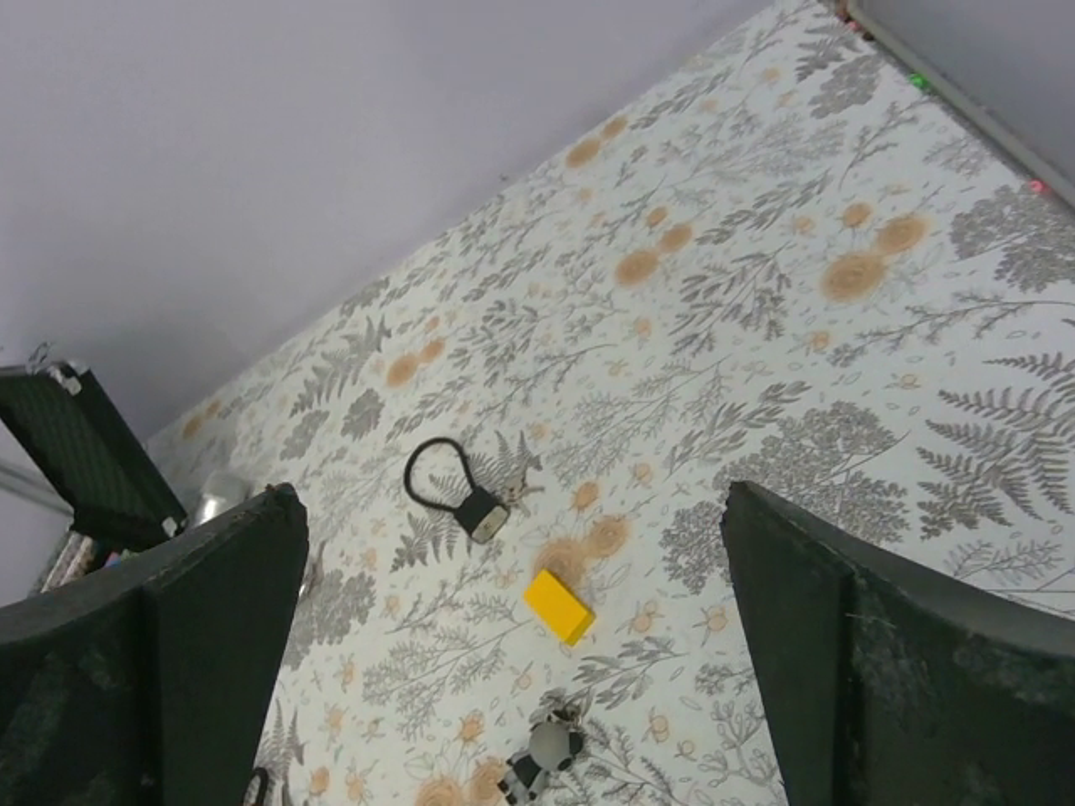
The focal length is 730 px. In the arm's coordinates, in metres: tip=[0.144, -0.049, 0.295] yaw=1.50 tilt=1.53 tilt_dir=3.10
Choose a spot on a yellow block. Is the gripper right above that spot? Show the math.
Yellow block: pixel (566, 617)
Going straight down, the gripper lands at: (864, 757)
Error right in the picture ≈ -0.154 m
Error up in the picture ≈ 0.100 m
Picture right, in the arm's axes = (cos(yaw), sin(yaw)) = (cos(1.50), sin(1.50)) = (0.071, 0.997)
Picture up, in the arm's axes = (-sin(yaw), cos(yaw)) = (-0.997, 0.071)
Move = error right × picture right + error up × picture up = -0.154 × (0.071, 0.997) + 0.100 × (-0.997, 0.071) = (-0.111, -0.146) m
Goal = tip + move = (0.144, -0.049) + (-0.111, -0.146) = (0.033, -0.195) m
Distance to move = √((-0.111)² + (-0.146)²) = 0.183 m
Lined up (within 0.02 m)? 0.183 ≥ 0.02, so no
